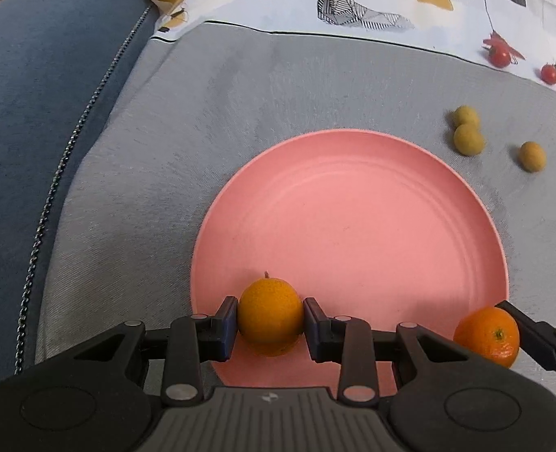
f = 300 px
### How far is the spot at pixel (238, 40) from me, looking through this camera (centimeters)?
28.3 centimeters

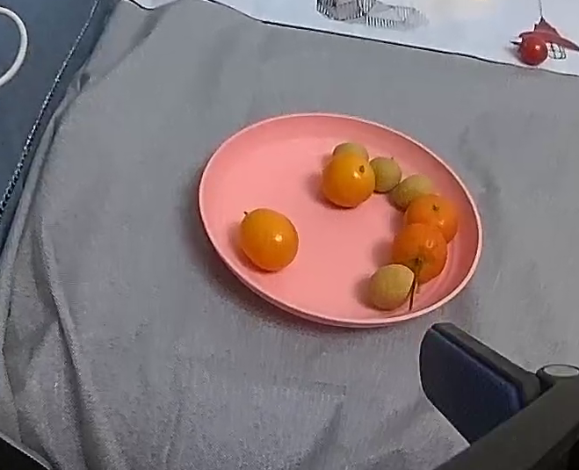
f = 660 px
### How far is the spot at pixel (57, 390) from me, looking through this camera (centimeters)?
33.6 centimeters

